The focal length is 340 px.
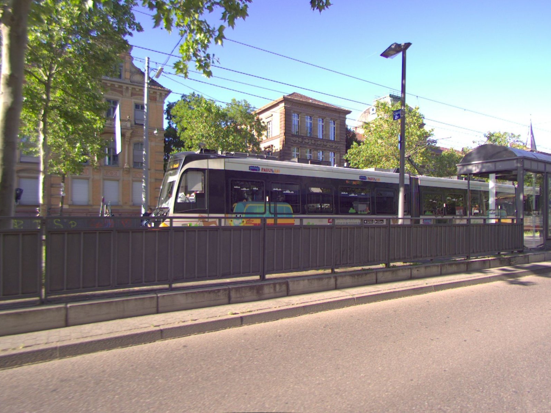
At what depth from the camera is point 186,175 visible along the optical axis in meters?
11.7

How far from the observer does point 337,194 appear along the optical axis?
1528 centimetres

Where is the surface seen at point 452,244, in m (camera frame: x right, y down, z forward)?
(4.08, 0.84, 7.99)

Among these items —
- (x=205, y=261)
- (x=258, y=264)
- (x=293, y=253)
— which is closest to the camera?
(x=205, y=261)

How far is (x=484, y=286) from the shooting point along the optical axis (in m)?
6.68

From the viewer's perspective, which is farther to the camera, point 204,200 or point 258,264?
point 204,200

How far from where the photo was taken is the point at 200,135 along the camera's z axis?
26453 millimetres

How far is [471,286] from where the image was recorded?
6.73 m

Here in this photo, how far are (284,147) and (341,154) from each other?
1001 centimetres

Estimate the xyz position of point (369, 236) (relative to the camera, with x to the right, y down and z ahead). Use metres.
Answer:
(1.78, 0.54, 6.51)

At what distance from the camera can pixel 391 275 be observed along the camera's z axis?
21.6 feet

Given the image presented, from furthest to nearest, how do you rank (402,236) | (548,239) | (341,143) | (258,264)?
(341,143), (548,239), (402,236), (258,264)

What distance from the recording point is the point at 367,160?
44.1 m

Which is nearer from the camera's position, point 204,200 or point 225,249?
point 225,249

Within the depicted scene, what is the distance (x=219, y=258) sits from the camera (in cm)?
483

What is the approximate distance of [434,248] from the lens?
300 inches

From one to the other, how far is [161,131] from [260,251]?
1388 inches

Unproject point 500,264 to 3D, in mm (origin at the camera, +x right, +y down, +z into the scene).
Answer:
(5628, 1389, 8707)

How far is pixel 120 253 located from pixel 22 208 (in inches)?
1398

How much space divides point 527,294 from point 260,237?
16.6ft

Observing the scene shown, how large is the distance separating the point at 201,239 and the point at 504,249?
29.5ft

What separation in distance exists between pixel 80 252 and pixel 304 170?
11122 millimetres
